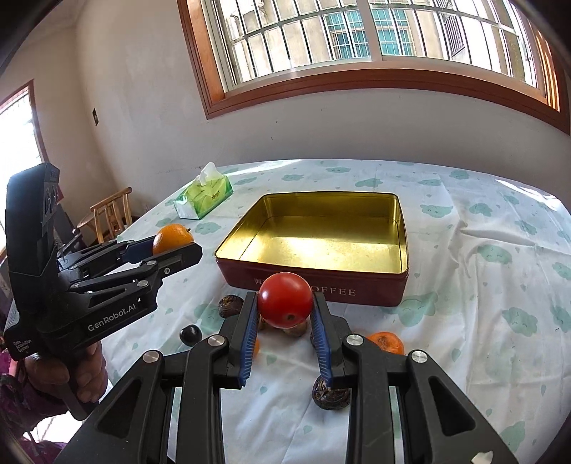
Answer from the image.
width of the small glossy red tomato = 1.1 in
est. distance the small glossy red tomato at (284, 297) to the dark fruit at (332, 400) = 4.3 in
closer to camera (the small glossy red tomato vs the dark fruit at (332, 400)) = the small glossy red tomato
